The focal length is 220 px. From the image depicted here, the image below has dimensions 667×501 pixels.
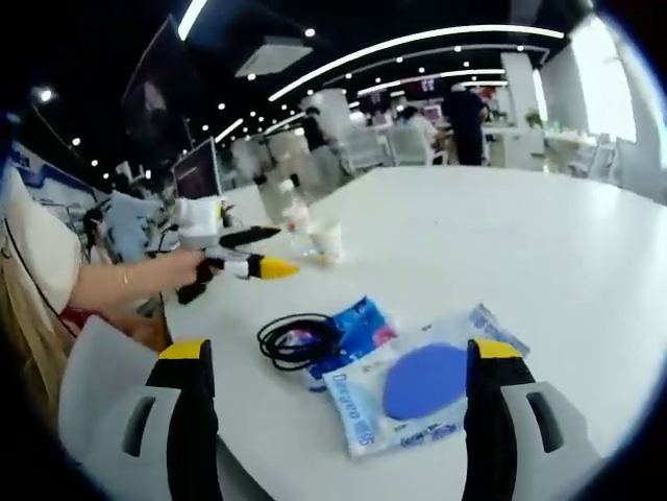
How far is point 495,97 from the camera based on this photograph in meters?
3.14

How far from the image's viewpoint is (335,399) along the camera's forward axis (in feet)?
0.59

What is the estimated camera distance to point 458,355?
7.62 inches

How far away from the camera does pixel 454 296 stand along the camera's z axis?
11.23 inches

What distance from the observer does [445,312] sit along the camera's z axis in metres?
0.27

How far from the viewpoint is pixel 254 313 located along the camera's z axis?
0.37 m

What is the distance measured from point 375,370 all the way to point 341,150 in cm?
315.7

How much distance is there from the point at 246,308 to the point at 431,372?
344 millimetres

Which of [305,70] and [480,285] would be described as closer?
[480,285]

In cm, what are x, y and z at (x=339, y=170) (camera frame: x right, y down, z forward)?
(2.1, -129.2, 361.5)

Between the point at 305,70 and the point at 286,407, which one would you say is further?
the point at 305,70

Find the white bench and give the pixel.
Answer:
(542,251)

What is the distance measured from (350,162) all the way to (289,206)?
8.495ft

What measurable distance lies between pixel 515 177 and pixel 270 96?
202.35 inches

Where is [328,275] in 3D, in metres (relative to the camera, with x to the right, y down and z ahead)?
(-0.018, 0.054, 0.422)

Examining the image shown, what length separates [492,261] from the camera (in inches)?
12.51

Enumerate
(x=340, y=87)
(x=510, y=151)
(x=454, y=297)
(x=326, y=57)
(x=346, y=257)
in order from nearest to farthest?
(x=454, y=297) → (x=346, y=257) → (x=510, y=151) → (x=326, y=57) → (x=340, y=87)

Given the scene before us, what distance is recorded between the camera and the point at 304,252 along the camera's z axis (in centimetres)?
53.3
